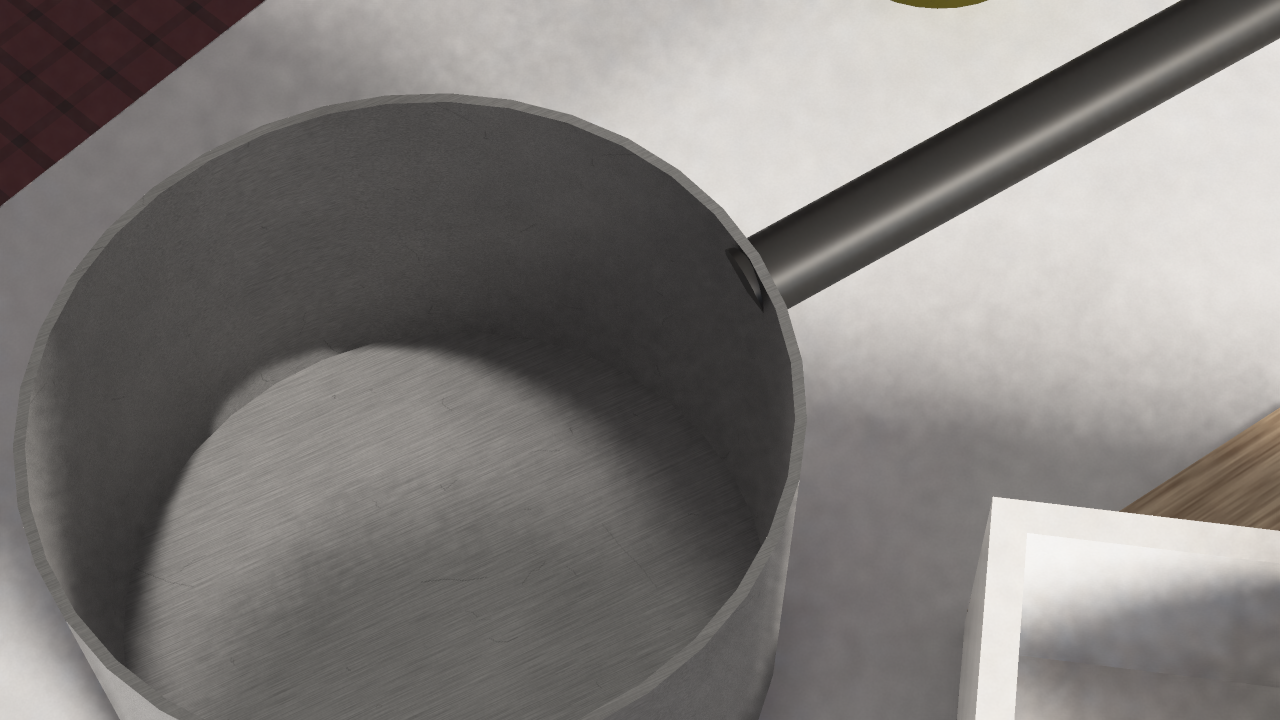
Input: How far is the pot at x=475, y=402 from where the picture was taken? In meters, please. Leave out the unit.
Output: 0.743
Input: How far is the spot at pixel x=1122, y=184 from where the picture was taken? In meters, please. Leave out the unit.
Output: 0.789
Input: How far is the spot at pixel x=688, y=293 from where the picture was taken? In meters, please. Leave out the unit.
Output: 0.685
Input: How far is the spot at pixel x=904, y=431 from where the picture was taken? In meters, please. Leave out the unit.
Output: 0.740
Input: How far is the spot at pixel x=144, y=555 from where the picture was taken? In meters, please. Leave out the unit.
Output: 0.716
Input: How far is the spot at pixel x=441, y=258 from where the picture was taken? In meters, please. Leave out the unit.
Output: 0.724
